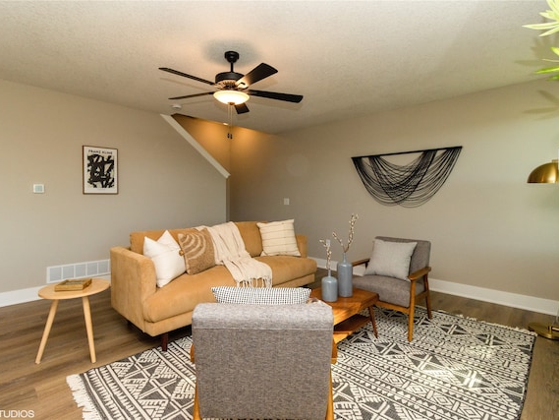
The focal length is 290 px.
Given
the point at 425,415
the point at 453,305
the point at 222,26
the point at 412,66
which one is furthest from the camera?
the point at 453,305

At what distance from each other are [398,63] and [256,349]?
114 inches

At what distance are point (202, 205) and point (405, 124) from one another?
11.7 feet

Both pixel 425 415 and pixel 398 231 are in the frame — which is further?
pixel 398 231

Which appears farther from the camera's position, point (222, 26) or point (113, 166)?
point (113, 166)

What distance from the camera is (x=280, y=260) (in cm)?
344

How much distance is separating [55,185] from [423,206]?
4.91 m

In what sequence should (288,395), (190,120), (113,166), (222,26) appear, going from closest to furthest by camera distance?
(288,395) → (222,26) → (113,166) → (190,120)

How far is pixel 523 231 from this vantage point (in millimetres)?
3427

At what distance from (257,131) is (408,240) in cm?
392

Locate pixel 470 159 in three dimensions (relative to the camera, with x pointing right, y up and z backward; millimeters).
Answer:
(2391, 630, -3742)

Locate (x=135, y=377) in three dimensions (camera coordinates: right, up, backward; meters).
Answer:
(-1.00, -1.15, -1.97)

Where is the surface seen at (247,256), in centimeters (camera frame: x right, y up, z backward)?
(-39, -55, -343)

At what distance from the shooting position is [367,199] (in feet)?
15.3

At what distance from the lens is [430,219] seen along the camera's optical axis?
4087 mm

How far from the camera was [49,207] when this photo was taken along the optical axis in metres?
3.58

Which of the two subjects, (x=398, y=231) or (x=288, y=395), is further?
(x=398, y=231)

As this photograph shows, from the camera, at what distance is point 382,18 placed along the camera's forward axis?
2.15m

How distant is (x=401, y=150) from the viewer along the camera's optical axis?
430cm

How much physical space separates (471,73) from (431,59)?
2.12 feet

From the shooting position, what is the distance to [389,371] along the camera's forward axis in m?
2.13

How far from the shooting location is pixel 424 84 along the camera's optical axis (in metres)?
3.39

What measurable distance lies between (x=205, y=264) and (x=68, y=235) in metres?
2.22
